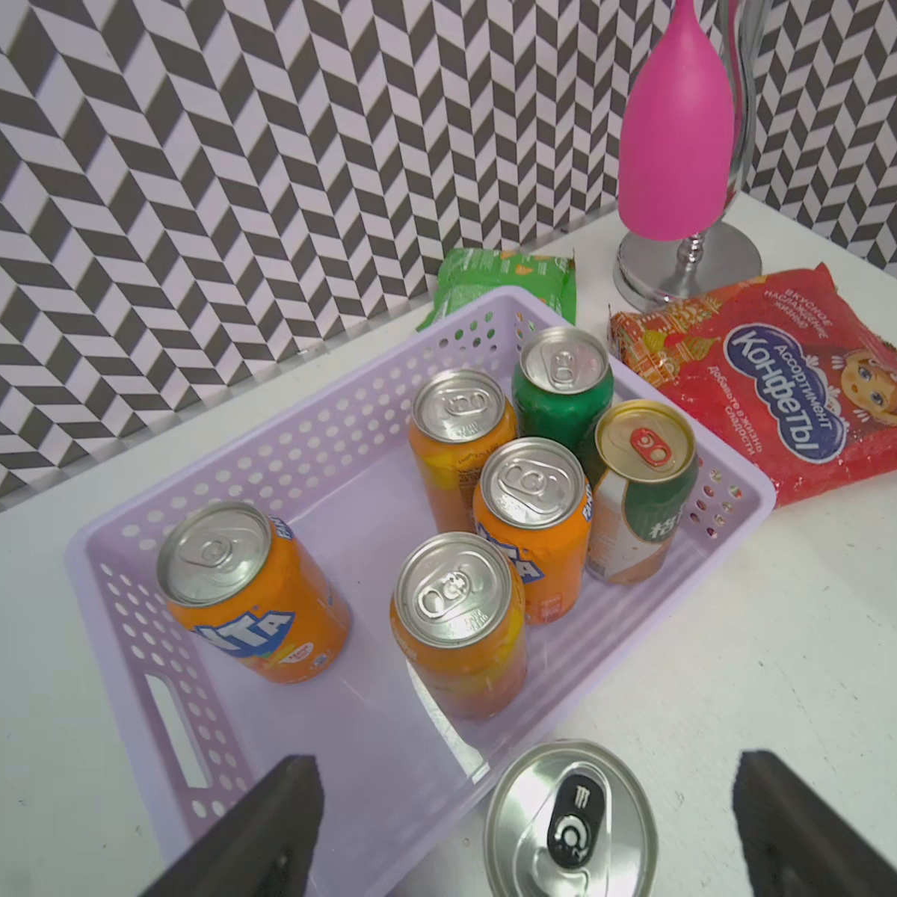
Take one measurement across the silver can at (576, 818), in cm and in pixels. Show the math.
True size ≈ 5.5 cm
Edge pixels: (486, 818), (653, 818)
Size in pixels = 653 - 486 = 167 px
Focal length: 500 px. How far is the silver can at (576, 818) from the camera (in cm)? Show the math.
Distance from the camera = focal length * true size / size in pixels = 500 * 5.5 / 167 = 16.5 cm
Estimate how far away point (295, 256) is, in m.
0.44
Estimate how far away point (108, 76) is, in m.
0.31
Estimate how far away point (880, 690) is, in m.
0.32
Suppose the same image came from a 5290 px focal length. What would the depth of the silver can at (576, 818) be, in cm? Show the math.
Distance from the camera = focal length * true size / size in pixels = 5290 * 5.5 / 167 = 174.2 cm
